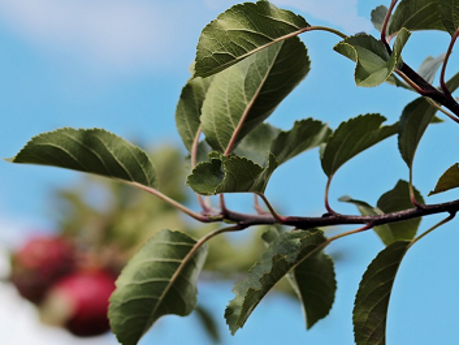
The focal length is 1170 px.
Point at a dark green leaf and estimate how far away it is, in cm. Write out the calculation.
Position in the image: (90, 154)
Endpoints: (22, 147), (154, 167)
Apparent size = √((154 − 22)² + (167 − 147)²) = 134 px
Actual size ≈ 7.1 cm
Depth = focal length × actual size ÷ apparent size = 1170 × 7.1 ÷ 134 = 62.0 cm
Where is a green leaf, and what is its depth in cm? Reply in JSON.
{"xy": [376, 307], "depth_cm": 59.6}
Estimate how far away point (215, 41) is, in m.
0.515
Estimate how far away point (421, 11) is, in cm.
53.1
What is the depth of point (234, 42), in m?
0.519
